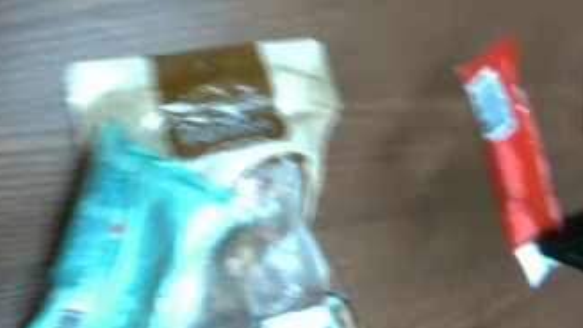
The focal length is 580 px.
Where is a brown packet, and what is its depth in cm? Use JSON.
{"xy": [230, 107], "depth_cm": 33.1}
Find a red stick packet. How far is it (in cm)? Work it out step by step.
Position in the image: (489, 73)
Edge pixels: (492, 169), (544, 156)
Apparent size = sqrt((544 - 492)^2 + (169 - 156)^2) = 54 px
Actual size: about 2.6 cm
Depth = focal length * actual size / apparent size = 580 * 2.6 / 54 = 27.9 cm
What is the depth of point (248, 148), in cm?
32.5
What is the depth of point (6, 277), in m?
0.297
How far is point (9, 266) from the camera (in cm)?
29.7
